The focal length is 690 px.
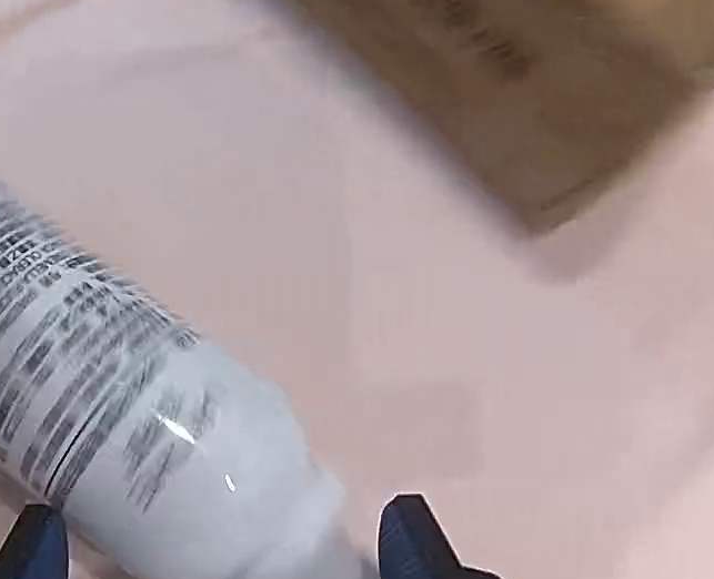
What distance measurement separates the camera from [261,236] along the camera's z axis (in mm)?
189

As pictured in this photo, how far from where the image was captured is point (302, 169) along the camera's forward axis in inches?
7.94

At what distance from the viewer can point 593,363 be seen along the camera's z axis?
211 millimetres

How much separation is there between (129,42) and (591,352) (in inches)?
7.00

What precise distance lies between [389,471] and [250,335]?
51mm

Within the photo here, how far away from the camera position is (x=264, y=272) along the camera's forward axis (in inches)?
7.29

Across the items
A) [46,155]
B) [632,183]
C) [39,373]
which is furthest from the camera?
[632,183]

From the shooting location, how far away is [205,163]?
0.192 meters

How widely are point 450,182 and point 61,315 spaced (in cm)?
13.5

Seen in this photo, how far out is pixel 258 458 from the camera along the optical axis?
12.1 cm

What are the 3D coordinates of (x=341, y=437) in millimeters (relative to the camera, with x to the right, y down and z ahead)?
(-3, 38, 174)

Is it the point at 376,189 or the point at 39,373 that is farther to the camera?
the point at 376,189

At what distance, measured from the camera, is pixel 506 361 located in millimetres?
200

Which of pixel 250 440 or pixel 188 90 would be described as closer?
pixel 250 440

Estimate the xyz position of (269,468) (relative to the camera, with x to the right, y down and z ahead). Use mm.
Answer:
(-16, 33, 122)

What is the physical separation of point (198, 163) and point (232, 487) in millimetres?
106

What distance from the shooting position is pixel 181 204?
0.607 ft

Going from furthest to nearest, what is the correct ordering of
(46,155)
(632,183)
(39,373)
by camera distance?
(632,183) > (46,155) > (39,373)

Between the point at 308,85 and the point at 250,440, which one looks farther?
the point at 308,85

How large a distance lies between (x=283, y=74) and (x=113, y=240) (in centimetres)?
8.0

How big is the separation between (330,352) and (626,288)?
114 mm

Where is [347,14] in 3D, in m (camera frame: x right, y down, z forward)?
(0.000, -0.087, 0.206)

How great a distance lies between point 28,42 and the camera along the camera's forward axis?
190 millimetres
